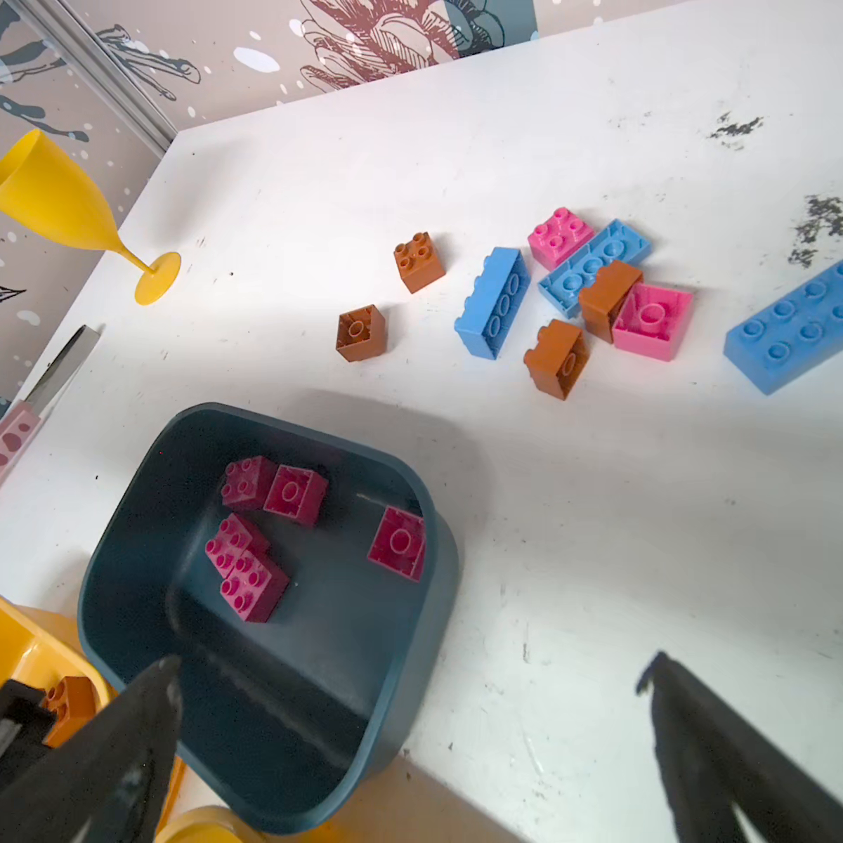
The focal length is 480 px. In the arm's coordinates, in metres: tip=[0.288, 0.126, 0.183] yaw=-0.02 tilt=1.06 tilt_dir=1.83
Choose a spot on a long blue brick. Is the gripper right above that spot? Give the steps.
Long blue brick: pixel (810, 325)
Where the gripper would land: (568, 695)
Offset right in the picture ≈ 0.141 m
Offset up in the picture ≈ 0.143 m
Picture right, in the arm's axes = (cos(yaw), sin(yaw)) = (cos(-0.02), sin(-0.02)) = (1.000, -0.020)
Picture up, in the arm's axes = (-sin(yaw), cos(yaw)) = (0.020, 1.000)
Move = offset right · picture right + offset up · picture up = 0.141 · (1.000, -0.020) + 0.143 · (0.020, 1.000) = (0.144, 0.140) m
Goal = tip + move = (0.288, 0.126) + (0.144, 0.140) = (0.432, 0.266) m
Length of the move = √(0.144² + 0.140²) = 0.201 m
Lined up (within 0.02 m)? 0.201 ≥ 0.02, so no
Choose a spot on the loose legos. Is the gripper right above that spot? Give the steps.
Loose legos: pixel (589, 298)
Where the gripper would land: (568, 695)
Offset right in the picture ≈ 0.048 m
Offset up in the picture ≈ 0.188 m
Picture right, in the arm's axes = (cos(yaw), sin(yaw)) = (cos(-0.02), sin(-0.02)) = (1.000, -0.020)
Picture up, in the arm's axes = (-sin(yaw), cos(yaw)) = (0.020, 1.000)
Move = offset right · picture right + offset up · picture up = 0.048 · (1.000, -0.020) + 0.188 · (0.020, 1.000) = (0.052, 0.187) m
Goal = tip + move = (0.288, 0.126) + (0.052, 0.187) = (0.340, 0.313) m
Length of the move = √(0.052² + 0.187²) = 0.194 m
Lined up (within 0.02 m)? 0.194 ≥ 0.02, so no
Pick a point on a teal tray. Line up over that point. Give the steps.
Teal tray: pixel (320, 657)
Where the gripper would land: (568, 695)
Offset right in the picture ≈ -0.144 m
Offset up in the picture ≈ 0.021 m
Picture right, in the arm's axes = (cos(yaw), sin(yaw)) = (cos(-0.02), sin(-0.02)) = (1.000, -0.020)
Picture up, in the arm's axes = (-sin(yaw), cos(yaw)) = (0.020, 1.000)
Move = offset right · picture right + offset up · picture up = -0.144 · (1.000, -0.020) + 0.021 · (0.020, 1.000) = (-0.144, 0.024) m
Goal = tip + move = (0.288, 0.126) + (-0.144, 0.024) = (0.144, 0.150) m
Length of the move = √((-0.144)² + 0.024²) = 0.146 m
Lined up before moving (within 0.02 m)? 0.146 ≥ 0.02, so no
